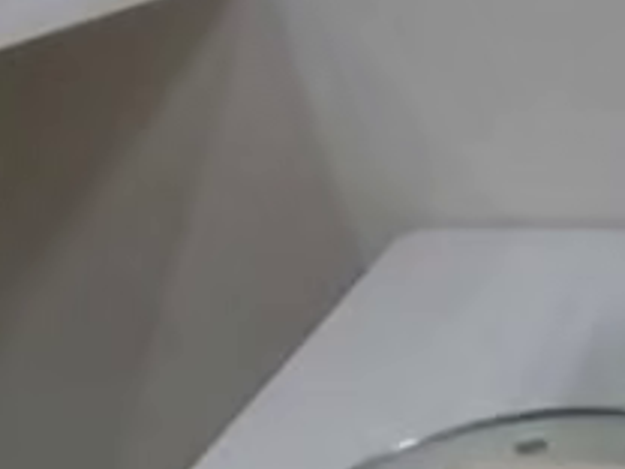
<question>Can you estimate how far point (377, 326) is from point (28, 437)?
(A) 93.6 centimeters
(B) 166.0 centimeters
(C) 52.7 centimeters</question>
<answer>C</answer>
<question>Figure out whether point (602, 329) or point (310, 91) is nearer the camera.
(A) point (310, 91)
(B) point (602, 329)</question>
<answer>B</answer>
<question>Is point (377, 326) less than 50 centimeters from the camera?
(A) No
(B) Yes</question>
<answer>A</answer>
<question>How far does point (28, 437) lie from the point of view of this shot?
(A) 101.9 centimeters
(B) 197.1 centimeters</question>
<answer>A</answer>
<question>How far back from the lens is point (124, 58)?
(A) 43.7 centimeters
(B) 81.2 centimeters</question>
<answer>B</answer>
